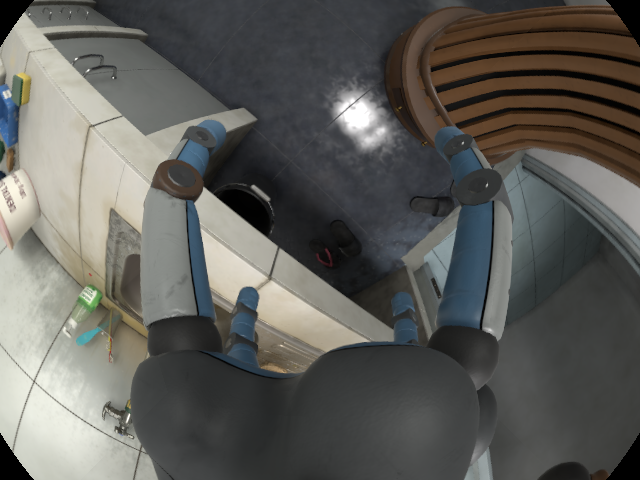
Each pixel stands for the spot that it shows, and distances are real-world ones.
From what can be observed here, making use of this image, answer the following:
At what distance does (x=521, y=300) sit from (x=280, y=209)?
237.1 centimetres

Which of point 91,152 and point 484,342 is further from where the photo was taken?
point 91,152

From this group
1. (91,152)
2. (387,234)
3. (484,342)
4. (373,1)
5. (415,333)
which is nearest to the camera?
(484,342)

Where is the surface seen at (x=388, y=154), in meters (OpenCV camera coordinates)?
(0.306, -0.382, 0.925)

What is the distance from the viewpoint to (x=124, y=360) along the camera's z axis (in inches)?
18.39

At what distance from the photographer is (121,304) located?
1.546 ft

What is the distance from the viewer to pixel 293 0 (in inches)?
20.77

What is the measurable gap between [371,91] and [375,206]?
0.55m

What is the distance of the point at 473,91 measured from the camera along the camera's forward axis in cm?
41.2

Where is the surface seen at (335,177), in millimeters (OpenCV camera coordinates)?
(71, -288, 1007)

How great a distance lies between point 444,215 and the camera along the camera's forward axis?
3.346 ft

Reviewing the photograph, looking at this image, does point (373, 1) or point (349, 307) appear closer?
point (349, 307)

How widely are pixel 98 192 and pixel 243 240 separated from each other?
296mm

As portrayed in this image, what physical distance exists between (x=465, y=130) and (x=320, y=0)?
75.8 centimetres

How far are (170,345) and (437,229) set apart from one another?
4.259 ft

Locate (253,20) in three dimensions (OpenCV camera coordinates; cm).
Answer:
(-27.3, -90.0, 58.0)

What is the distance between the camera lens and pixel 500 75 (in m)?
0.32

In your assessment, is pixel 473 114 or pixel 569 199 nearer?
pixel 473 114

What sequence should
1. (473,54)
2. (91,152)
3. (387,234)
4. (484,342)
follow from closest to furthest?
(484,342) → (91,152) → (473,54) → (387,234)

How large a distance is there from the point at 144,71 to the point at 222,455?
95.8 cm

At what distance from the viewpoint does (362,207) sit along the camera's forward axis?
1092mm

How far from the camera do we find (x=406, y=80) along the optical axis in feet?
1.70

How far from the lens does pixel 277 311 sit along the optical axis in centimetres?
39.1
